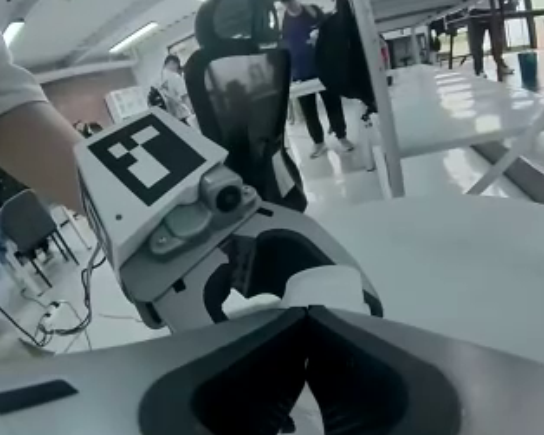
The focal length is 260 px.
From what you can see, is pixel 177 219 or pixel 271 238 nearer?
pixel 177 219

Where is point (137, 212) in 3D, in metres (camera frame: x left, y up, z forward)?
(0.073, 0.001, 0.137)

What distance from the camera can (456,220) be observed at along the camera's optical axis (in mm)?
247

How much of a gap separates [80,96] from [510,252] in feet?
18.75

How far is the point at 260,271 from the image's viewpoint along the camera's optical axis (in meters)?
0.20

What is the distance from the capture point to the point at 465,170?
117.9cm

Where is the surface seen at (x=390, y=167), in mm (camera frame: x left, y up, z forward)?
(-270, 111, 549)

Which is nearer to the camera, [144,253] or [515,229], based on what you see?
[144,253]

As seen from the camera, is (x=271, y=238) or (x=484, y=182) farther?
(x=484, y=182)

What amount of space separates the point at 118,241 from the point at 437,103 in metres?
1.01

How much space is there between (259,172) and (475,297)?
70.6 centimetres

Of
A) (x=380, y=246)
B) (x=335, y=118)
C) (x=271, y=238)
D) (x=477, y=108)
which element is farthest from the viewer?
(x=335, y=118)

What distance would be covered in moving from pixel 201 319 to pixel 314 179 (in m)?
2.04

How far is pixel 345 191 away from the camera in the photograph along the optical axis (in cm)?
178.4

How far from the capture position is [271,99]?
0.77 metres

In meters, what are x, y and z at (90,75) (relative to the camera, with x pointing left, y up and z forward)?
(3.417, 2.458, 3.952)

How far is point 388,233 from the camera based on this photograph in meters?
0.28

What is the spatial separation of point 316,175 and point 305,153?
1.968 feet

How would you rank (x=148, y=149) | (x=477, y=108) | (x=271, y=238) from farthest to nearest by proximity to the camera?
(x=477, y=108), (x=271, y=238), (x=148, y=149)

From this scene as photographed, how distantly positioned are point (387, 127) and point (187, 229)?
48.8cm

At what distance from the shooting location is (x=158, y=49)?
4.08 m

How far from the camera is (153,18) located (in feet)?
11.51

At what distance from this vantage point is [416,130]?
619 mm
